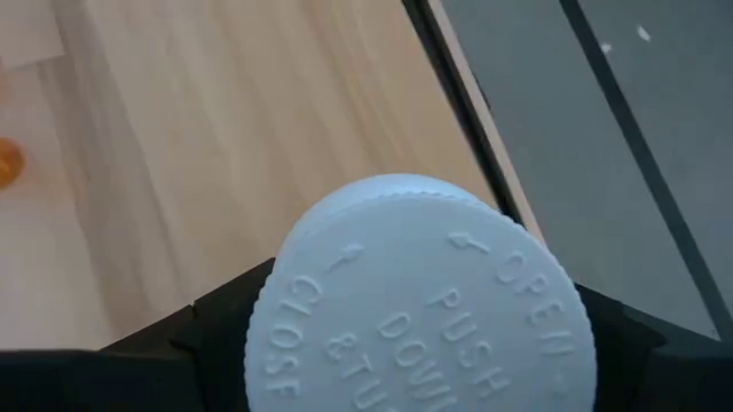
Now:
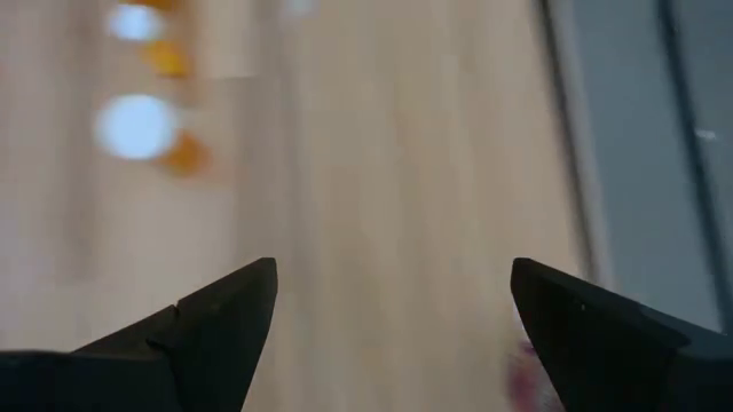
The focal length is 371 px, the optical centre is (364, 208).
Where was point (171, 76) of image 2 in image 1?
out of view
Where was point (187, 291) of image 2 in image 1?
[23, 325]
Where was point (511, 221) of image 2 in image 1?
[369, 131]
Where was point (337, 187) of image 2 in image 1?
[178, 155]
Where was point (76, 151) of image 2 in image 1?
out of view
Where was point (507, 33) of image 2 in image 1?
out of view
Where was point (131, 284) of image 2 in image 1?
out of view
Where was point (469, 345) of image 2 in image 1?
hidden
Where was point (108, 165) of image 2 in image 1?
out of view
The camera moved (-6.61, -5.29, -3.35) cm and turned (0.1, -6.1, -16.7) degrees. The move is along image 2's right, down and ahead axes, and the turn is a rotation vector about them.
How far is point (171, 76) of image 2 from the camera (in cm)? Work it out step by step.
Match in image 1: out of view, so can't triangulate
Estimated depth ≈ 31.8 cm
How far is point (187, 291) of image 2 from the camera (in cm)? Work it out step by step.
Match in image 1: (23, 325)
Lens distortion: small
Corrected for the turn = (23, 325) rotated by (-0.1, 6.1, 16.7) degrees = (72, 227)
Disparity in x = 72 - 187 = -115 px
Pixels from centre = 72 - 364 = -292 px
Depth = (focal length · move right - pixels from centre · move ahead) / disparity = (371 · (-6.61) - (-292) · (-3.35)) / (-115) = (-2452.31 - 978.2) / (-115) = -3430.51 / (-115) = 29.8 cm
